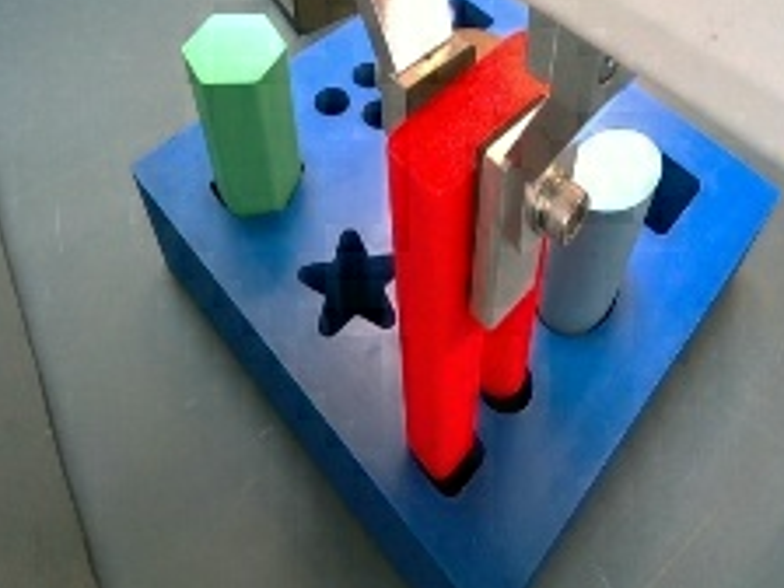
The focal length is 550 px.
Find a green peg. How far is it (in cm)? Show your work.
Pixel: (236, 61)
Edges: (204, 122), (289, 101)
Apparent size = sqrt((289 - 204)^2 + (122 - 101)^2) = 88 px
Actual size: about 3.5 cm
Distance from the camera = focal length * actual size / apparent size = 550 * 3.5 / 88 = 21.9 cm
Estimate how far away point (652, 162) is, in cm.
20.2
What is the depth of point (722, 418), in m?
0.274
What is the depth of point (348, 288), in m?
0.255
